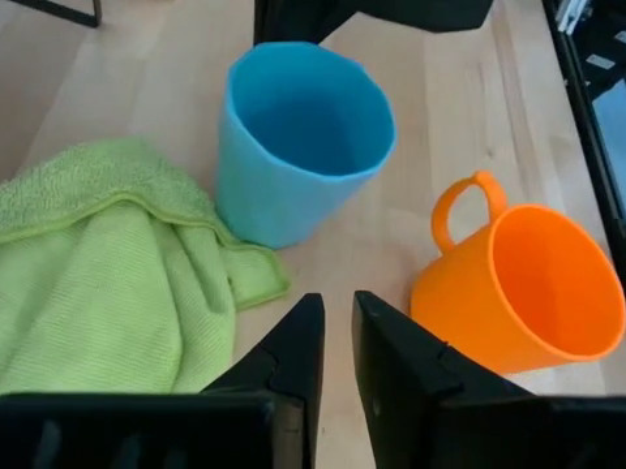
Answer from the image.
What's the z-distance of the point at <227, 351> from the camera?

Around 21.8 cm.

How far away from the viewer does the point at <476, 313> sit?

22.0 cm or so.

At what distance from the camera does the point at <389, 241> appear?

The depth is 30.9 cm.

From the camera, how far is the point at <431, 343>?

The depth is 7.6 cm.

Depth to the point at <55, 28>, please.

About 28.9 cm from the camera.

